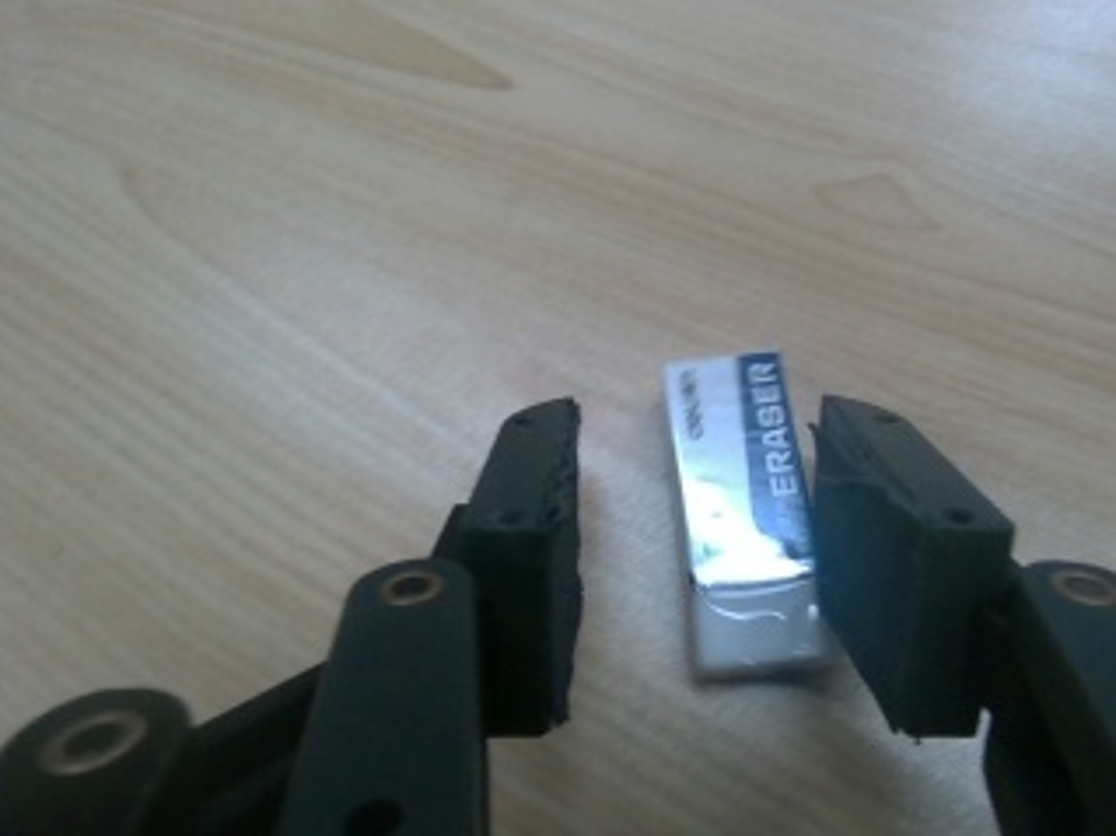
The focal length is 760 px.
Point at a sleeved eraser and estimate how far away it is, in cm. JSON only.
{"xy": [739, 505], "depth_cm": 9.2}
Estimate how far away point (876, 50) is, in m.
0.15
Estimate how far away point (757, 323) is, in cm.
12.5
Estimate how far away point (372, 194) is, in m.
0.14
